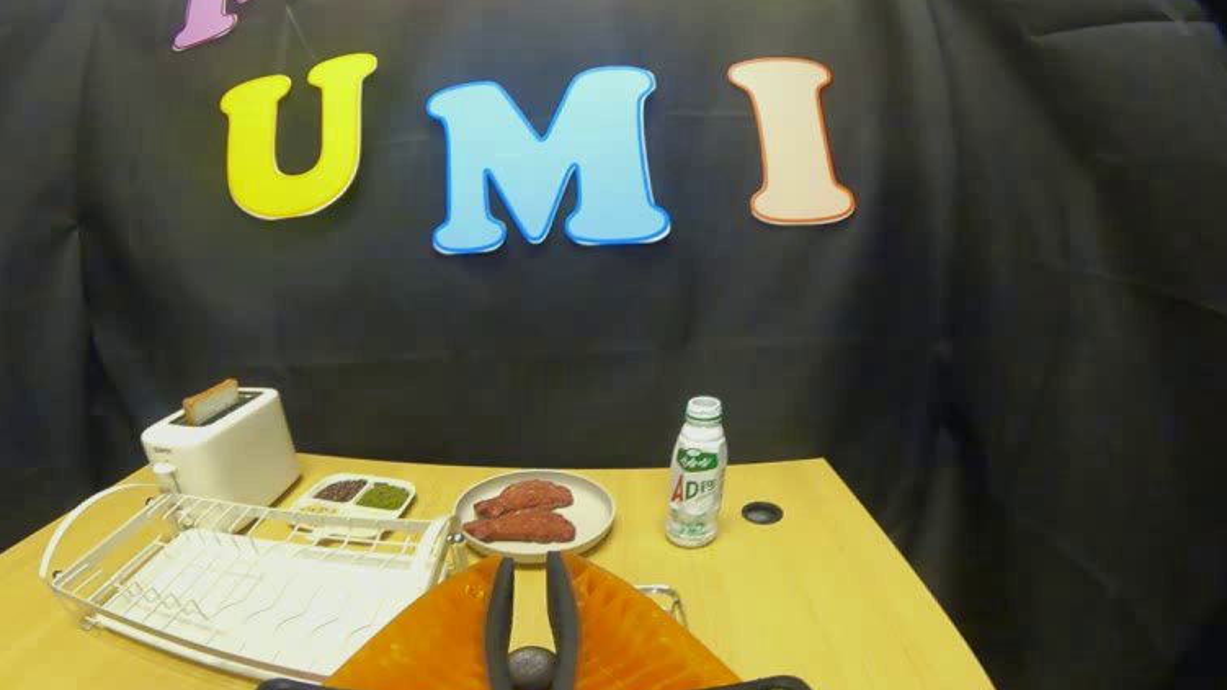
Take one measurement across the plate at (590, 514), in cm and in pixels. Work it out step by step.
Actual size: about 19.9 cm
Edge pixels: (456, 516), (613, 516)
Size in pixels = 613 - 456 = 157 px
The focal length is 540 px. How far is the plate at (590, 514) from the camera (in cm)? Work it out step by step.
Distance = focal length * actual size / size in pixels = 540 * 19.9 / 157 = 68.4 cm
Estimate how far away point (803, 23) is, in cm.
62.8
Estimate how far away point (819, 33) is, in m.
0.627
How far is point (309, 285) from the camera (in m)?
0.827
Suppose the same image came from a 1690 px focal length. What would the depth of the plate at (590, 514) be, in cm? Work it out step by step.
Distance = focal length * actual size / size in pixels = 1690 * 19.9 / 157 = 214.2 cm
